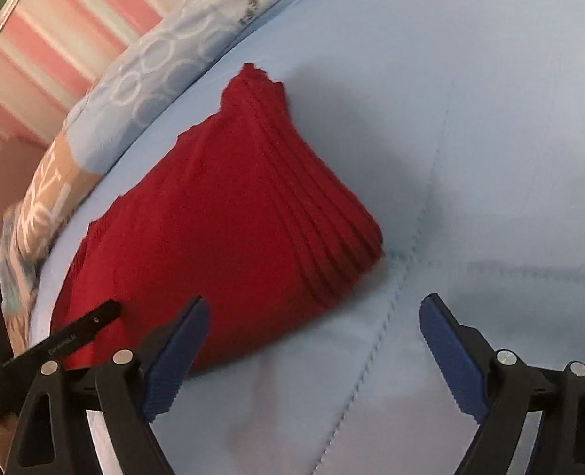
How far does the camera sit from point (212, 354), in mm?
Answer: Its depth is about 160 millimeters.
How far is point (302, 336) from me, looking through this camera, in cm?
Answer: Roughly 15 centimeters from the viewpoint.
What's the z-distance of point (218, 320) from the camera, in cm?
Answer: About 16 centimeters from the camera.
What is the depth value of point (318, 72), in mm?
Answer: Roughly 259 millimeters from the viewpoint.
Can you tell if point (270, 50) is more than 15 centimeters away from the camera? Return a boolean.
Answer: True
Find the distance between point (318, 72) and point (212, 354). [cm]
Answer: ~27 centimeters
